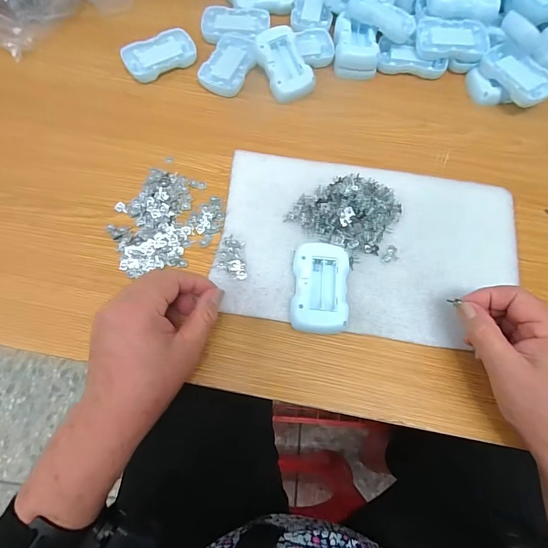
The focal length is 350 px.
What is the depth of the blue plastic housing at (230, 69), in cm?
43.5
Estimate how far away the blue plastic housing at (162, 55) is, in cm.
44.0
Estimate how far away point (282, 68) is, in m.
0.412
